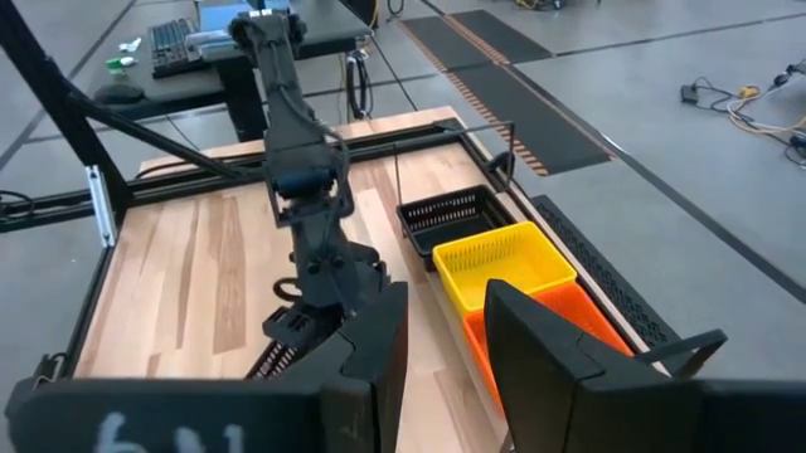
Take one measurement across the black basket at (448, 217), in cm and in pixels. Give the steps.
Actual size ≈ 16.3 cm
Edges: (411, 240), (493, 193)
Size in the image = sqrt((493 - 411)^2 + (240 - 193)^2) = 95 px
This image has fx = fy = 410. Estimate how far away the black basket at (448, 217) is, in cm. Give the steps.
Depth = focal length * actual size / size in the image = 410 * 16.3 / 95 = 70.3 cm
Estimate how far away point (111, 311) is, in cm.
64.0
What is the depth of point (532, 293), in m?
0.491
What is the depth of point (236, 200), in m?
0.837
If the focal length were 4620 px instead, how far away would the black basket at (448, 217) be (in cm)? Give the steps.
Depth = focal length * actual size / size in the image = 4620 * 16.3 / 95 = 792.7 cm
